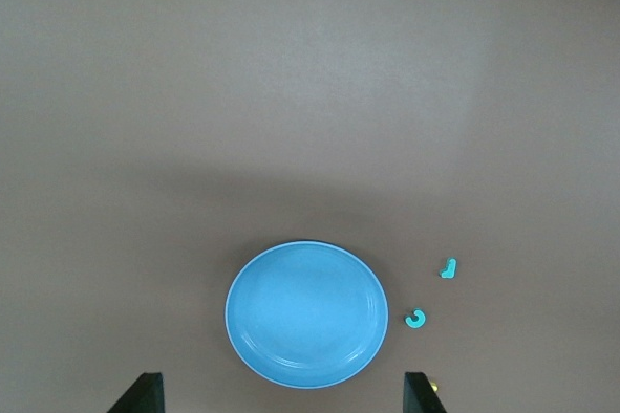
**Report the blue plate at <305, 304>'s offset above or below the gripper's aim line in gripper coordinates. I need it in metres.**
down by 0.064 metres

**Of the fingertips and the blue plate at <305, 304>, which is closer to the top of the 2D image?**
the blue plate at <305, 304>

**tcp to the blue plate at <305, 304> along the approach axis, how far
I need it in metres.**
0.342 metres

